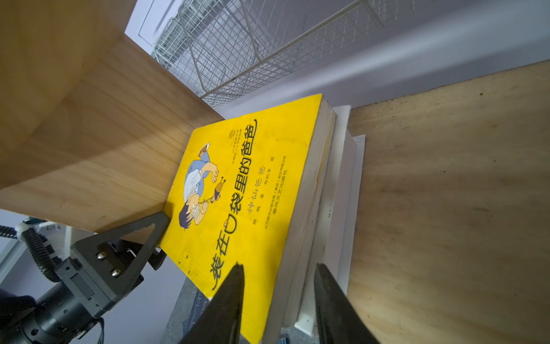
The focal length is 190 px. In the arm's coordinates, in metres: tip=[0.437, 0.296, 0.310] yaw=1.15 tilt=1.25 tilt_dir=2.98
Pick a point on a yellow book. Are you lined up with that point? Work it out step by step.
Yellow book: at (239, 204)
Where the gripper would land if it went straight down: (342, 296)
Gap right in the picture ≈ -0.039 m
Gap up in the picture ≈ 0.053 m
Picture right, in the arm's axes = (cos(yaw), sin(yaw)) = (cos(1.15), sin(1.15)) = (0.408, 0.913)
Picture up, in the arm's axes = (-sin(yaw), cos(yaw)) = (-0.913, 0.408)
Move = gap right × picture right + gap up × picture up = -0.039 × (0.408, 0.913) + 0.053 × (-0.913, 0.408) = (-0.064, -0.014) m
Goal = tip + move = (0.437, 0.296) + (-0.064, -0.014) = (0.373, 0.282) m
Distance to move = √((-0.064)² + (-0.014)²) = 0.066 m
Lined up (within 0.02 m)? 0.066 ≥ 0.02, so no
